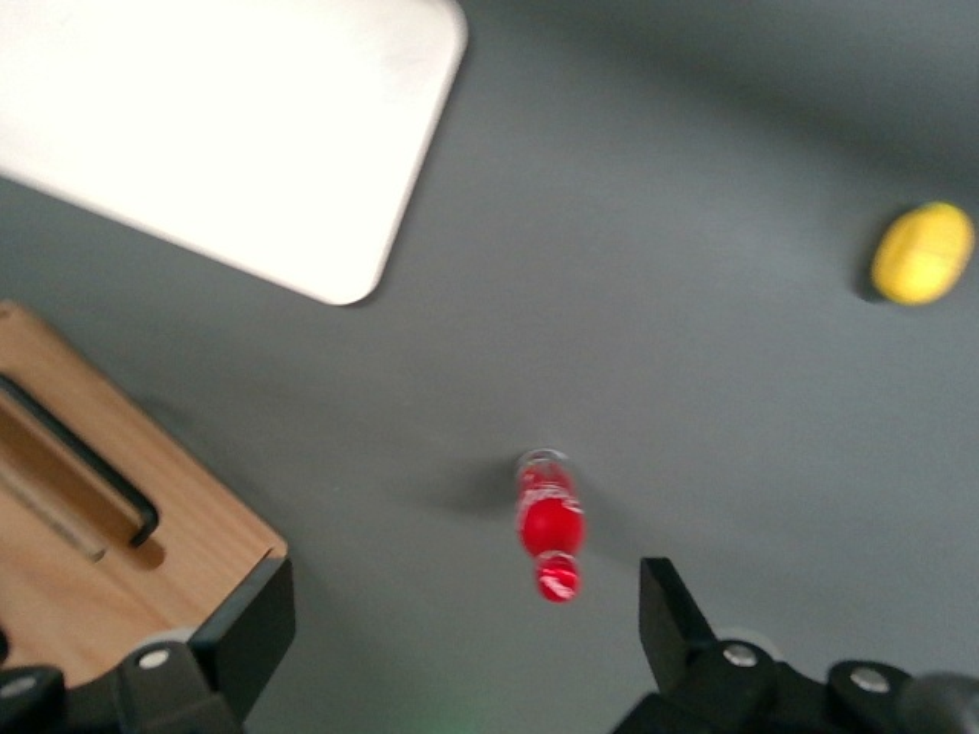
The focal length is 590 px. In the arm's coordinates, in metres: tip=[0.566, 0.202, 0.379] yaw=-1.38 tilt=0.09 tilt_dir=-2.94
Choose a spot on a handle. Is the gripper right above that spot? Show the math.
Handle: pixel (86, 454)
Where the gripper would land: (487, 333)
Offset right in the image ≈ -0.302 m
Offset up in the image ≈ -0.068 m
Image right, in the arm's axes = (cos(yaw), sin(yaw)) = (cos(-1.38), sin(-1.38)) = (0.190, -0.982)
Image up, in the arm's axes = (-sin(yaw), cos(yaw)) = (0.982, 0.190)
Move = offset right × image right + offset up × image up = -0.302 × (0.190, -0.982) + (-0.068) × (0.982, 0.190) = (-0.124, 0.284) m
Target = tip + move = (0.566, 0.202) + (-0.124, 0.284) = (0.442, 0.486) m
Distance to move = √((-0.124)² + 0.284²) = 0.310 m
Lined up (within 0.02 m)? 0.310 ≥ 0.02, so no
